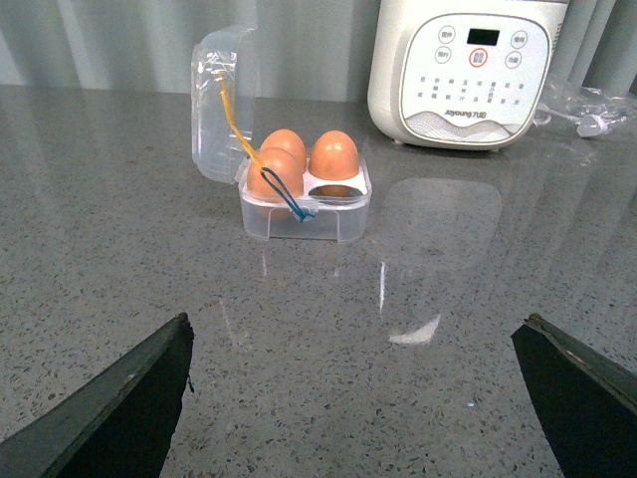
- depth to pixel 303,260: 28.1 cm
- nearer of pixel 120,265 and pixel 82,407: Pixel 82,407
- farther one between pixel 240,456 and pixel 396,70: Pixel 396,70
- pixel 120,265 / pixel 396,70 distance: 35.1 cm
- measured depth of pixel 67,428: 6.3 cm
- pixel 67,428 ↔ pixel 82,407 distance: 0.5 cm
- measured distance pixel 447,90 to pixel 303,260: 27.7 cm
